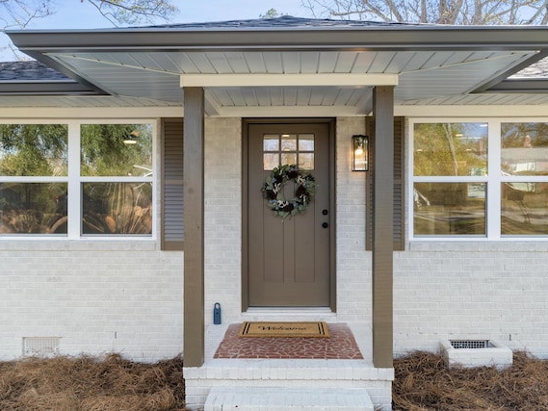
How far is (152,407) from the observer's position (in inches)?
121

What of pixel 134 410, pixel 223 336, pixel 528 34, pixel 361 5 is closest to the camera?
pixel 528 34

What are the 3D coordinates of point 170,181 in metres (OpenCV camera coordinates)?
(-1.06, -0.25, 4.04)

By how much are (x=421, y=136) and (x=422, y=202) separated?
0.70 meters

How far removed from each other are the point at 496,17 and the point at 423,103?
7538 mm

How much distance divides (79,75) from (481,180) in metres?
3.87

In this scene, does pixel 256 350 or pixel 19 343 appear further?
pixel 19 343

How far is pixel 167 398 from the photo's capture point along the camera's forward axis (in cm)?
316

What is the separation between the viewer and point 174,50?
2.50 m

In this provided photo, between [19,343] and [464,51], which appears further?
[19,343]

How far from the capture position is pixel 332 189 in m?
4.14

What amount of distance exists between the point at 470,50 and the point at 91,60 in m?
2.49

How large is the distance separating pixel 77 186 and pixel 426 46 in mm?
3563

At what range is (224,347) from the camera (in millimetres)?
3383

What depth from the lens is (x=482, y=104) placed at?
3900mm

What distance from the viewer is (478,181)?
404cm

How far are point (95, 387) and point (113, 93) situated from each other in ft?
8.54

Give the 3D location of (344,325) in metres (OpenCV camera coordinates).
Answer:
(0.71, 1.22, 3.94)

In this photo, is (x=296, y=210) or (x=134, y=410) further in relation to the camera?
(x=296, y=210)

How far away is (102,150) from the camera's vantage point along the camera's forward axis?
418cm

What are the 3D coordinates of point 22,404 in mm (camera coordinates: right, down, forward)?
(-2018, 1603, 3181)

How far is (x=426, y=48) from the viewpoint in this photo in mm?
2414

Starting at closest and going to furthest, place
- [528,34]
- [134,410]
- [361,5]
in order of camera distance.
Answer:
[528,34] → [134,410] → [361,5]
